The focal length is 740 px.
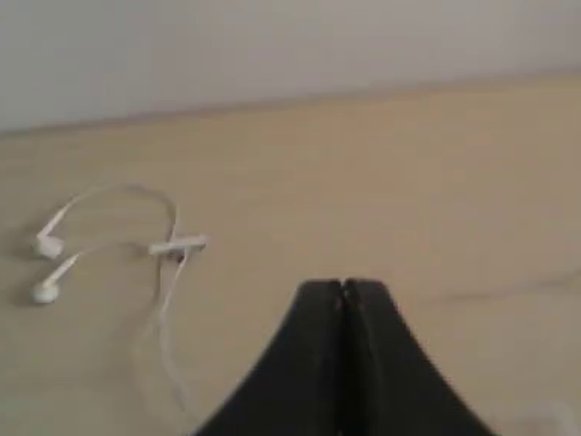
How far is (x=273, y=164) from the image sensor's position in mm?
539

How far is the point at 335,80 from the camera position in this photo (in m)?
0.56

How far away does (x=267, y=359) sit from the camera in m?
0.09

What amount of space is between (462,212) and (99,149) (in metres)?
0.27

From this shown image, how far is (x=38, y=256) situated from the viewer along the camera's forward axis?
509 millimetres

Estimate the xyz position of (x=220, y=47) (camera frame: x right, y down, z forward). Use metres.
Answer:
(-0.050, -0.119, 0.517)

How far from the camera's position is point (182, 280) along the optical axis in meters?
0.49

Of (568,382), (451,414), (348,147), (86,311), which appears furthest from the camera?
(348,147)

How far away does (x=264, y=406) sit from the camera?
8.2cm

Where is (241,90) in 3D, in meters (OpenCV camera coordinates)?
(-0.037, -0.096, 0.557)

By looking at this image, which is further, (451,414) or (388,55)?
(388,55)

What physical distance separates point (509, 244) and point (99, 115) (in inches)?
12.18

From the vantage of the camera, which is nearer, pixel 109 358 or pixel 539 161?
pixel 109 358

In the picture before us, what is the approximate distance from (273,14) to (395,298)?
206 mm

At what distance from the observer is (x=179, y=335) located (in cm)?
46.5

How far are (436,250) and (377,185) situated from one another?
0.216 feet

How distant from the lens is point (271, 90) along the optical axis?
0.56m

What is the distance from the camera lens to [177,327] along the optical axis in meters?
0.47

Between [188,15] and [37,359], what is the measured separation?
23.1cm

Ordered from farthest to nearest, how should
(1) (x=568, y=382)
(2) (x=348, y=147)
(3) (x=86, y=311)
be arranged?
(2) (x=348, y=147) > (3) (x=86, y=311) > (1) (x=568, y=382)

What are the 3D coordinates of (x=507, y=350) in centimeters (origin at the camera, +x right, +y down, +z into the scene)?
(12.6, 7.6, 43.7)

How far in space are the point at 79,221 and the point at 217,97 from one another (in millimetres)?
132

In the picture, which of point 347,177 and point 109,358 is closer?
point 109,358
